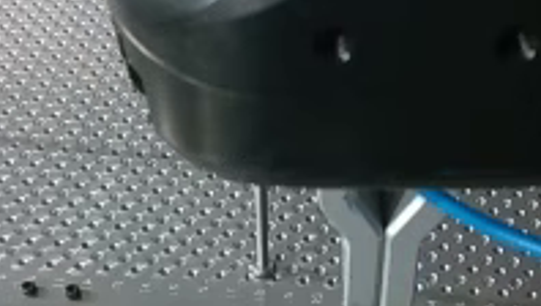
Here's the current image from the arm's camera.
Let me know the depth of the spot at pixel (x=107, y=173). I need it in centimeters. The depth is 66.4cm.
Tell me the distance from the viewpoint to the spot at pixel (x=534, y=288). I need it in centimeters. The depth is 57.1cm.
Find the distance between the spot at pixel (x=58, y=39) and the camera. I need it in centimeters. Estimated at 79.8cm.
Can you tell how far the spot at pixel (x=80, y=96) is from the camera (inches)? The spot at pixel (x=80, y=96) sits about 29.0in away.
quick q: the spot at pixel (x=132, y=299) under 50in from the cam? yes
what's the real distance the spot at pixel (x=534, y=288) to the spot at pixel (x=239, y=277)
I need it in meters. ~0.209m
